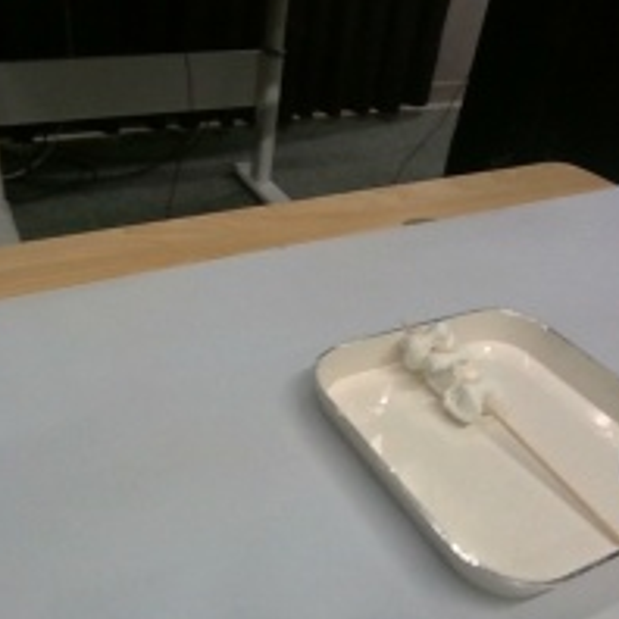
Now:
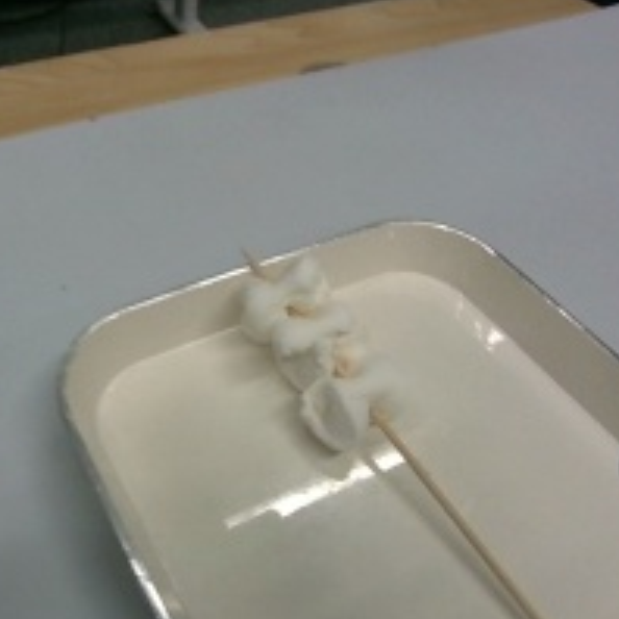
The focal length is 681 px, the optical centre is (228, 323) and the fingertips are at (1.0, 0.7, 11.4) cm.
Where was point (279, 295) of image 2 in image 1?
[427, 341]
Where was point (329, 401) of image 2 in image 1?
[461, 395]
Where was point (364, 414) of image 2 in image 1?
[481, 404]
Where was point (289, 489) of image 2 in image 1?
[440, 440]
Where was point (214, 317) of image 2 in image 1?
[384, 357]
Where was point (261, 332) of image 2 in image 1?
[417, 362]
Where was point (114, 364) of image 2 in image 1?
[333, 375]
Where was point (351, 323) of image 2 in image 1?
[468, 358]
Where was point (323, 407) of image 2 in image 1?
[457, 398]
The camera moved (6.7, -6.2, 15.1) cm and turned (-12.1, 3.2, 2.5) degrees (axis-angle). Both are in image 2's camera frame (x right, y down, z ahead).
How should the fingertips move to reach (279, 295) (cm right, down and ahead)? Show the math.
Same point in image 1: (427, 341)
Lens distortion: small
Corrected for the turn = (427, 341) rotated by (12.1, -3.2, -2.5) degrees = (387, 189)
Parallax in x = 387 - 279 = 108 px
Pixels from centre = 387 - 228 = 159 px
Depth = (focal length × move right - pixels from centre × move ahead) / parallax = (681 × 6.7 - 159 × 15.1) / 108 = (4562.7 - 2400.9) / 108 = 2161.8 / 108 = 20.0 cm
Right of the camera = (x - centre x) × depth / focal length = (279 - 228) × 20.0 / 681 = 1.5 cm
Down from the camera = (y - centre y) × depth / focal length = (295 - 323) × 20.0 / 681 = -0.8 cm
Offset = (right, down, depth) - fingertips = (1.5, -0.8, 20.0) - (1.0, 0.7, 11.4) = (0.5, -1.5, 8.6) cm
Would closing now pinch that exact spot? no
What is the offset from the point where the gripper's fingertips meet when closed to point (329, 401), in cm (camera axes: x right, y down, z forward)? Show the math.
Same point in image 1: (461, 395)
Lens distortion: small
Corrected for the turn = (461, 395) rotated by (12.1, -3.2, -2.5) degrees = (419, 241)
Parallax in y = 241 - 401 = -160 px
Pixels from centre = 241 - 323 = -82 px
Depth = (focal length × move down - pixels from centre × move ahead) / parallax = (681 × (-6.2) - (-82) × 15.1) / (-160) = (-4222.2 - (-1238.2)) / (-160) = -2984 / (-160) = 18.6 cm
Right of the camera = (x - centre x) × depth / focal length = (329 - 228) × 18.6 / 681 = 2.8 cm
Down from the camera = (y - centre y) × depth / focal length = (401 - 323) × 18.6 / 681 = 2.1 cm
Offset = (right, down, depth) - fingertips = (2.8, 2.1, 18.6) - (1.0, 0.7, 11.4) = (1.8, 1.4, 7.2) cm
Would closing now pinch that exact spot? no
